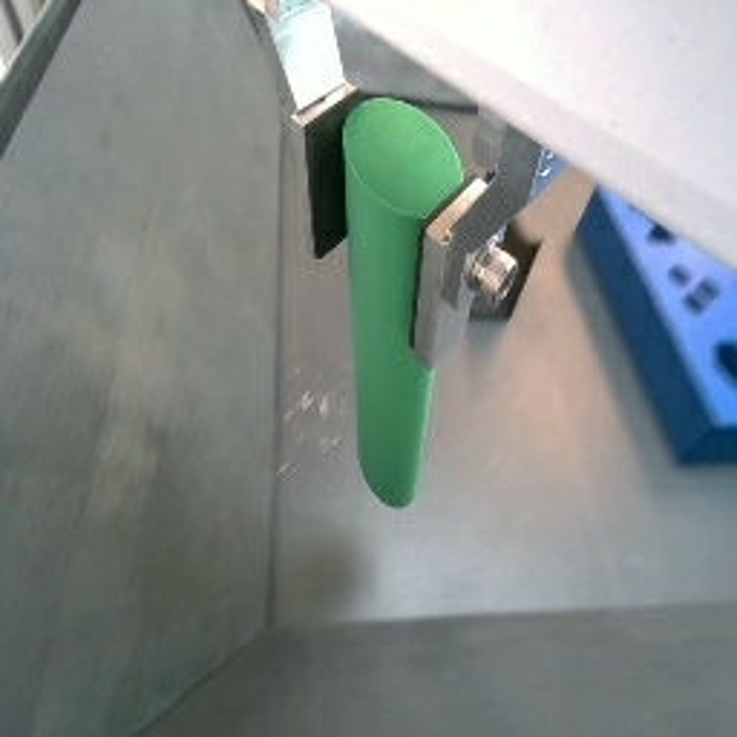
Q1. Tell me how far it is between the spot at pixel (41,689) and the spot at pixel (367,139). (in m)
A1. 0.206 m

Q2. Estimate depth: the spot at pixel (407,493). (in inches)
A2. 9.1 in

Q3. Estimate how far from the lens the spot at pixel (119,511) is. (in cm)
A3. 23.0 cm

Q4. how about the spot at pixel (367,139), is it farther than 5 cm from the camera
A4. Yes

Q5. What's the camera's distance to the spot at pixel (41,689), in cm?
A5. 18.2 cm

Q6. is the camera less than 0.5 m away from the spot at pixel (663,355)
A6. Yes

